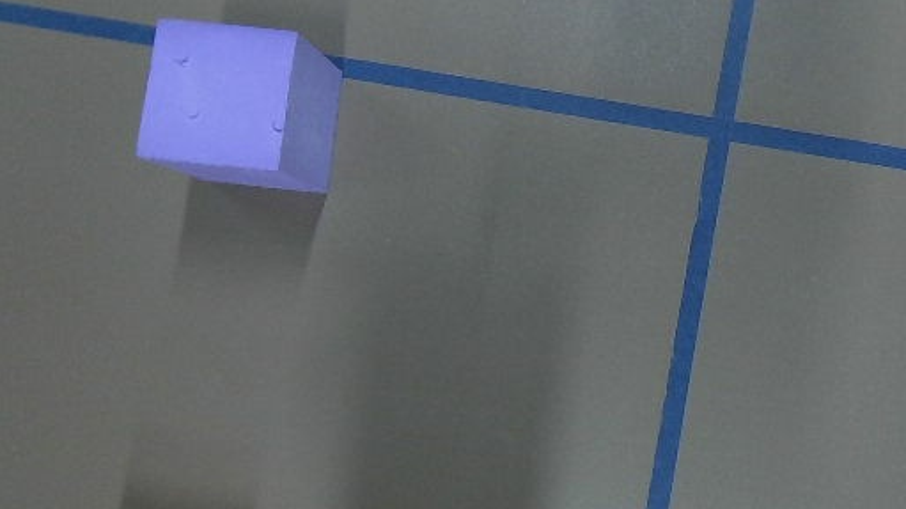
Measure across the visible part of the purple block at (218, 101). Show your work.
True size ≈ 8.1 cm
Opposite edges: (145, 93), (335, 116)
Size in pixels = √((335 − 145)² + (116 − 93)²) = 191 px
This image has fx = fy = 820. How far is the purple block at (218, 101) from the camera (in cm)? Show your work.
Depth = focal length × true size ÷ size in pixels = 820 × 8.1 ÷ 191 = 34.8 cm
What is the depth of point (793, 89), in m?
0.391
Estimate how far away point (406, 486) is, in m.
0.379
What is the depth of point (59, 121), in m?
0.404
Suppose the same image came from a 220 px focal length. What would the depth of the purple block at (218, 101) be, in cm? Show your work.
Depth = focal length × true size ÷ size in pixels = 220 × 8.1 ÷ 191 = 9.3 cm
